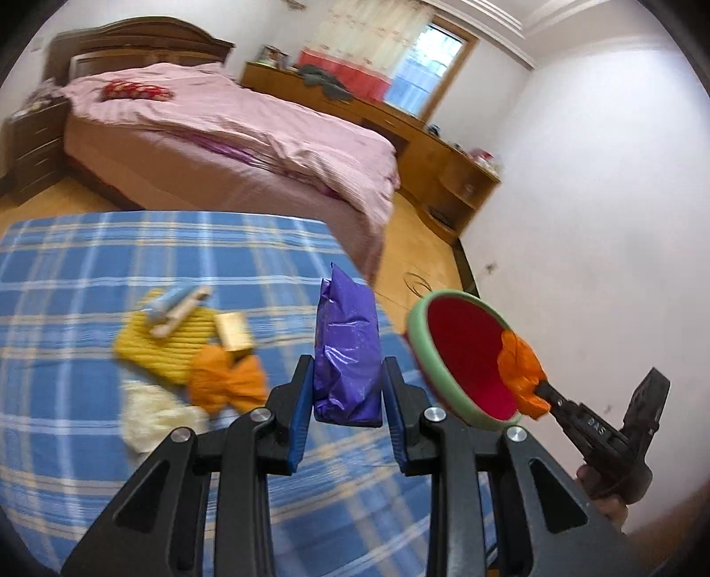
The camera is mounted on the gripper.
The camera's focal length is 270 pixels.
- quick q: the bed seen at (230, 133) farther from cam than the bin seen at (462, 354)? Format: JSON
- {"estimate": true}
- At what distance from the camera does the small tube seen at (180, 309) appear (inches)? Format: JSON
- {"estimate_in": 8.0}
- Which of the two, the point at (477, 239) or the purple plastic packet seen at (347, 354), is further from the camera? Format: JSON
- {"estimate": "point at (477, 239)"}
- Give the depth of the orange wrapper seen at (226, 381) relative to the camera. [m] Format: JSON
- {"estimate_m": 0.186}
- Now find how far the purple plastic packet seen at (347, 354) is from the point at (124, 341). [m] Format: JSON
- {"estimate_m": 0.190}
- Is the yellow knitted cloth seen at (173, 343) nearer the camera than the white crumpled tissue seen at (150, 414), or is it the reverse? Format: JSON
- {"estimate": "white crumpled tissue"}
